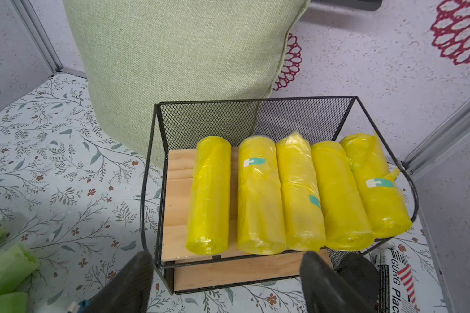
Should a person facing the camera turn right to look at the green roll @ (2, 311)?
yes
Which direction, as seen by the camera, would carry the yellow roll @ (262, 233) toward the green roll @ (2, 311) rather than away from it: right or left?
left
